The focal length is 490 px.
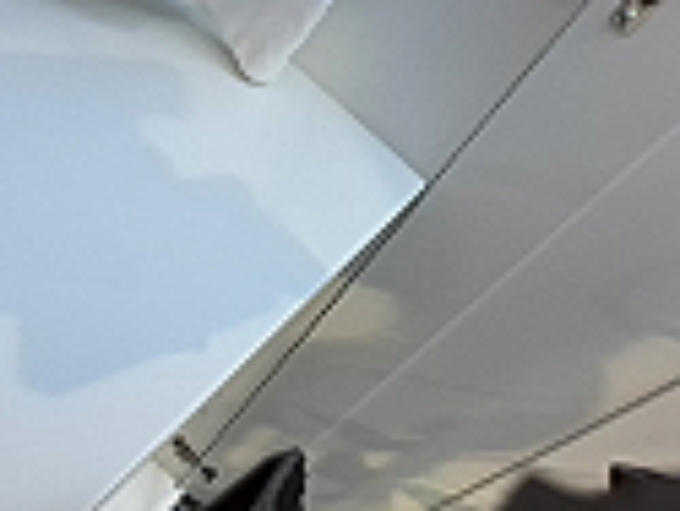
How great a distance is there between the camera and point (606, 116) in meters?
0.35

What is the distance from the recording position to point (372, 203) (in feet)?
1.26

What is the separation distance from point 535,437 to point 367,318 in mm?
223

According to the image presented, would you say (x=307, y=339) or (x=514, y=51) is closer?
(x=514, y=51)

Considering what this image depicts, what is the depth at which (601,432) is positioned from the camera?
18.54 inches

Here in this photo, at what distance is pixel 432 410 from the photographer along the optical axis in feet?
1.78

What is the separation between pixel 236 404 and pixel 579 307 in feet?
1.52

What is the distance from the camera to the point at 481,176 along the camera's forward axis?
1.327 ft

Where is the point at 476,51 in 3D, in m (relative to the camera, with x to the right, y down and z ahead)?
(0.103, -0.154, 0.367)

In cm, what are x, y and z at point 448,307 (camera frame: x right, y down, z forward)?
(10.7, 5.1, 47.2)

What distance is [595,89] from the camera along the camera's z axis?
13.56 inches

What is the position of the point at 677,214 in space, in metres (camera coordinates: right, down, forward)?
(0.257, -0.031, 0.358)

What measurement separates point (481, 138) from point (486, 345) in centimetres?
20.4

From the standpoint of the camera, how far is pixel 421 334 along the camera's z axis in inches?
19.62

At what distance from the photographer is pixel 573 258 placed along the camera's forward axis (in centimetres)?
40.3

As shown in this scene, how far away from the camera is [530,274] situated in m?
0.42

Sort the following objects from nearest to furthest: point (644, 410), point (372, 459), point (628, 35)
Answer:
1. point (628, 35)
2. point (644, 410)
3. point (372, 459)

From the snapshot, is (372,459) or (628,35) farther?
(372,459)

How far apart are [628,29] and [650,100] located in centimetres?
5.1

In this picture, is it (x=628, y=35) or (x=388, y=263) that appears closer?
(x=628, y=35)

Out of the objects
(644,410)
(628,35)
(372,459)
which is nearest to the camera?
(628,35)

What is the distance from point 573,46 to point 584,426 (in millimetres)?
360

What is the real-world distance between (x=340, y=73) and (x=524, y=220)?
0.20 m
